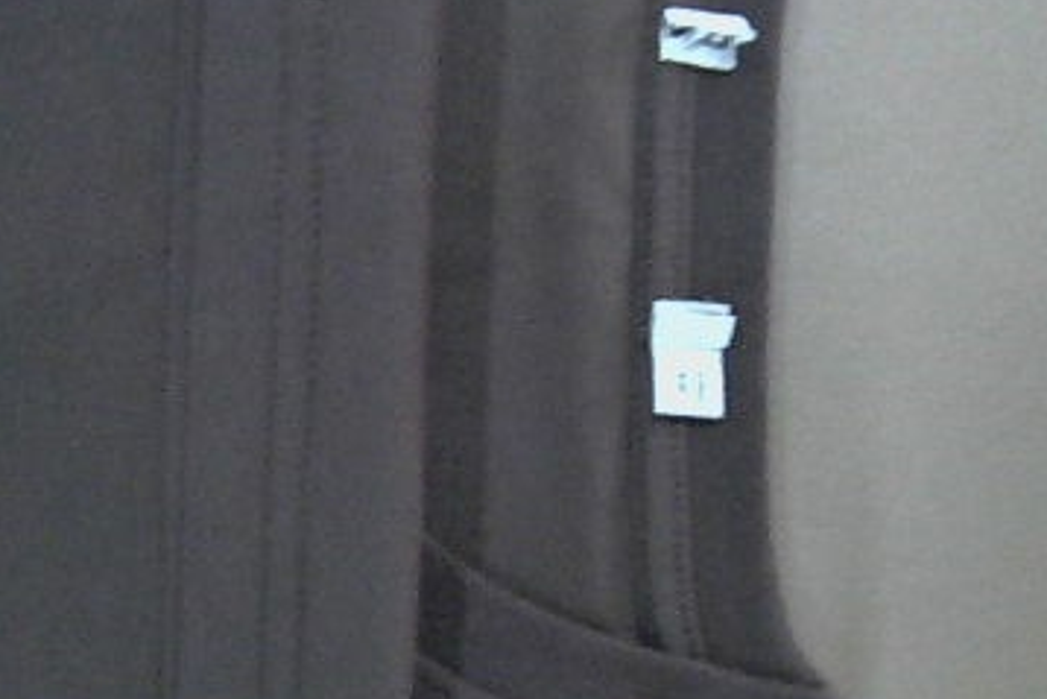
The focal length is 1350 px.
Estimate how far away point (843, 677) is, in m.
0.225
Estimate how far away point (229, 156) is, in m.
0.220
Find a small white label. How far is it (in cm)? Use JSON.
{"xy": [688, 337], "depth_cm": 22.2}
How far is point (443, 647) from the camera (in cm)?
21.8
